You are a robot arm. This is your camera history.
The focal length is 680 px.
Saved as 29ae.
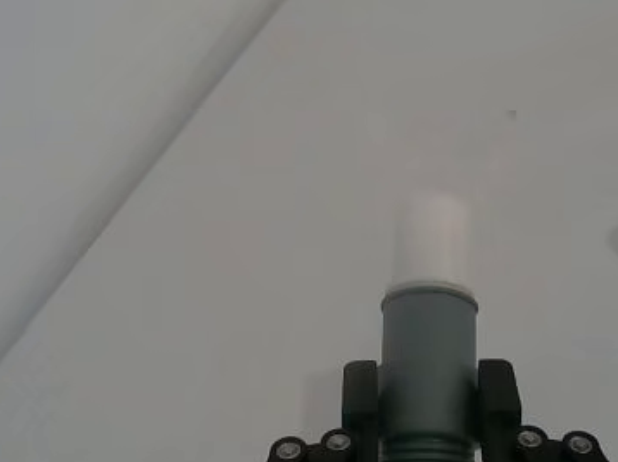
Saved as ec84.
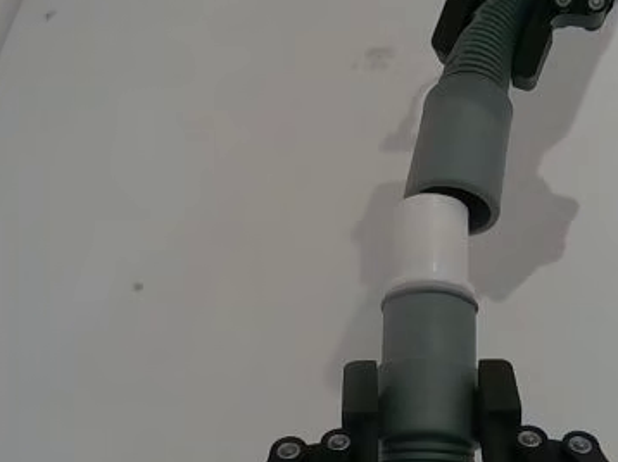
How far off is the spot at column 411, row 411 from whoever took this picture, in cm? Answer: 14.0 centimeters
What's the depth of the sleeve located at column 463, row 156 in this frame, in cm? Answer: 17.5 centimeters
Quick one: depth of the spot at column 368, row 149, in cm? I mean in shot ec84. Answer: 35.2 centimeters
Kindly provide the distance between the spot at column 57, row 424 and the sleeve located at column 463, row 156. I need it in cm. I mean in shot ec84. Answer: 20.6 centimeters
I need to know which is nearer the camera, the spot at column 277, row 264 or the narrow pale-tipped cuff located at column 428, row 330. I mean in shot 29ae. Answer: the narrow pale-tipped cuff located at column 428, row 330
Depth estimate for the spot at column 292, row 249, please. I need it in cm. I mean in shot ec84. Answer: 32.0 centimeters
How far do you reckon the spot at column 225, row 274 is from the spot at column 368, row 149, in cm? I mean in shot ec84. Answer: 9.8 centimeters
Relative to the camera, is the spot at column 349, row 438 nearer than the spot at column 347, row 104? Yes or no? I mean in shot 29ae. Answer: yes
